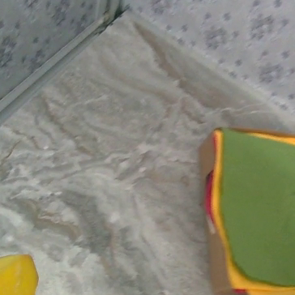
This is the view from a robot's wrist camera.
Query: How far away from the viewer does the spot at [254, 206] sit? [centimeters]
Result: Looks like 38.1 centimeters.
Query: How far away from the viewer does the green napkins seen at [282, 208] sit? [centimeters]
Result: Looks like 38.9 centimeters.
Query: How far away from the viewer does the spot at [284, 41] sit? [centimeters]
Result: Looks like 49.5 centimeters.
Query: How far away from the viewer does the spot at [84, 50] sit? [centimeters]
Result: Looks like 51.6 centimeters.
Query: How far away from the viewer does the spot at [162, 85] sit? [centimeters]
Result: Looks like 51.7 centimeters.
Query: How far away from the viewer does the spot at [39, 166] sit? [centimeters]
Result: Looks like 40.8 centimeters.
